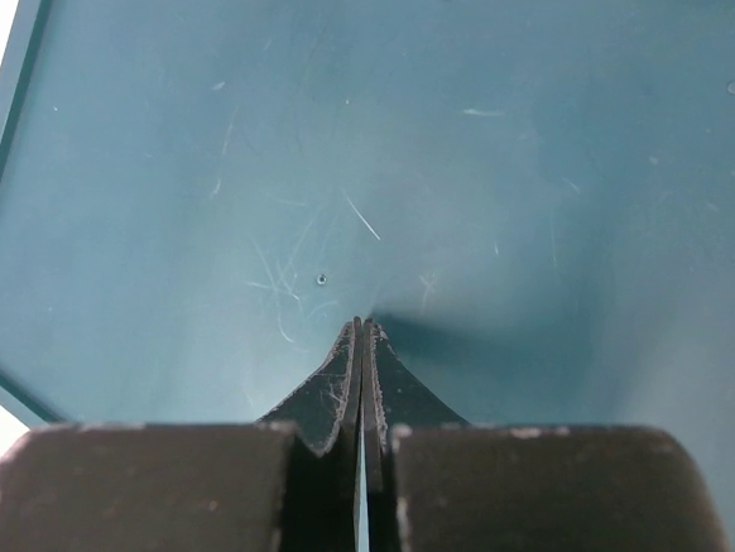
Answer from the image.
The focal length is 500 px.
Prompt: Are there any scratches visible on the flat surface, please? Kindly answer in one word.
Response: Yes

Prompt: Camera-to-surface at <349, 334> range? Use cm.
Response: Roughly 13.5 cm.

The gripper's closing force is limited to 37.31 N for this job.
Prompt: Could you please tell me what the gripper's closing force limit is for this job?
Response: The gripper's closing force limit is 37.31 N.

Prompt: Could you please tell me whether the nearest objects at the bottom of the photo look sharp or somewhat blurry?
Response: Somewhat blurry

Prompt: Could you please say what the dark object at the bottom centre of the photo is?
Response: A pair of gripper jaws

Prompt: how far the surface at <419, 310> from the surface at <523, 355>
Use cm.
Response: Roughly 3.2 cm in a straight line.

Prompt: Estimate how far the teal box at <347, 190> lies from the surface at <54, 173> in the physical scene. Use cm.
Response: My estimate is 12.4 cm.

